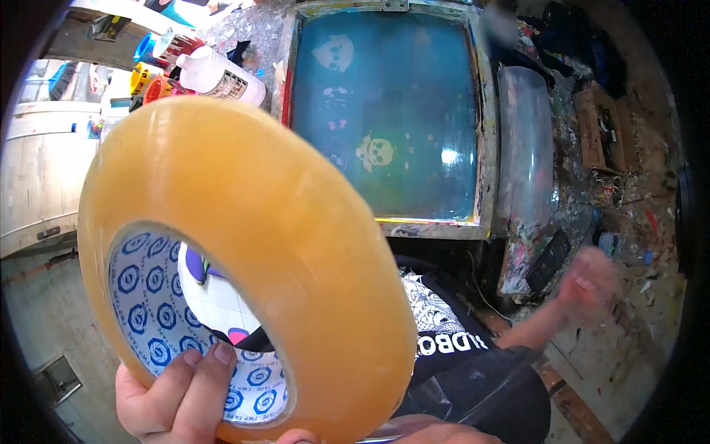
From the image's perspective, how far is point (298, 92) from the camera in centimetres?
43.5

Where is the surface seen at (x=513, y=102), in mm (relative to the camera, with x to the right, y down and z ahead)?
(352, -249, 336)

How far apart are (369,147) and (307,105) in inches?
6.43

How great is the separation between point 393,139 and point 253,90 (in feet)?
1.033

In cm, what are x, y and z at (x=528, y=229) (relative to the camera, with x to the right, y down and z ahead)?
(41.2, 2.2, 39.5)

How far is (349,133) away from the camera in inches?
17.17

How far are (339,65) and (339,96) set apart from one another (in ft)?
0.252

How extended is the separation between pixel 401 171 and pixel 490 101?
246mm

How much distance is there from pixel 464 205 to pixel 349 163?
0.254 meters

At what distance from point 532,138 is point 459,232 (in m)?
0.282

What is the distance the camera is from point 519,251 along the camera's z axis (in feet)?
1.322

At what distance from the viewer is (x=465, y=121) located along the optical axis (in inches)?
15.33

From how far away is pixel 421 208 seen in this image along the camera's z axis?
0.442 metres

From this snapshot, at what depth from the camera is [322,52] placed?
406 mm

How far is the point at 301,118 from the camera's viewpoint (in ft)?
1.457

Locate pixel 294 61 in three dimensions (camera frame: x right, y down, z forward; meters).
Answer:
(-0.116, -0.353, 0.407)

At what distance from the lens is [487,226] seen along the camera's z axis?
39.0 cm

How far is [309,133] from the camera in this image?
1.479ft
